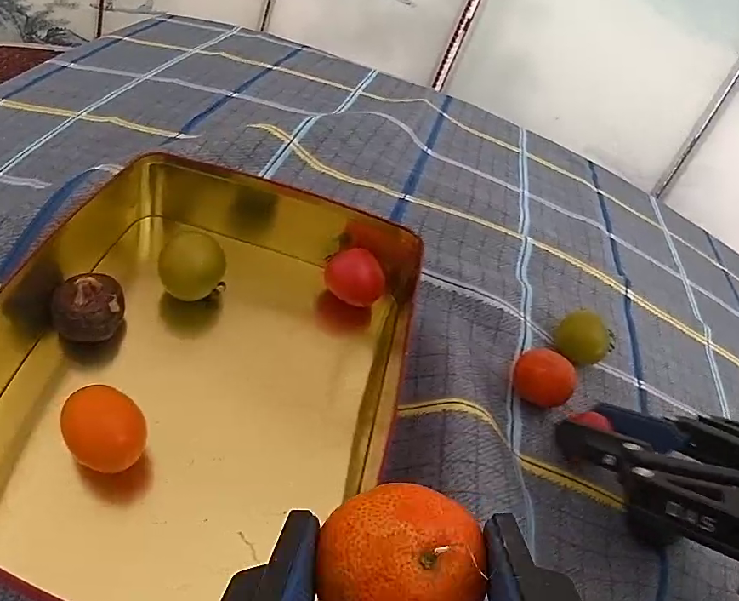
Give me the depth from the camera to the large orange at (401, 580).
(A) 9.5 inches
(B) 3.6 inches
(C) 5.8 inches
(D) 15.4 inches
B
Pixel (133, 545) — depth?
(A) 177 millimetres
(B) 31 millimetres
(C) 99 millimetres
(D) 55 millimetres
A
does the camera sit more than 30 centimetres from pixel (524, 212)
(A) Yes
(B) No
A
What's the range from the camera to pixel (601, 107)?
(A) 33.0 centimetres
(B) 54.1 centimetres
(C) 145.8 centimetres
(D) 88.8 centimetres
D
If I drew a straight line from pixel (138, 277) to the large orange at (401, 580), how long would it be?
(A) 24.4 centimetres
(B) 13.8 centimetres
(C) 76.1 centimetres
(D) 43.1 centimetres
A
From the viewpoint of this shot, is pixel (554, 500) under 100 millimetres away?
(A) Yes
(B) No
B
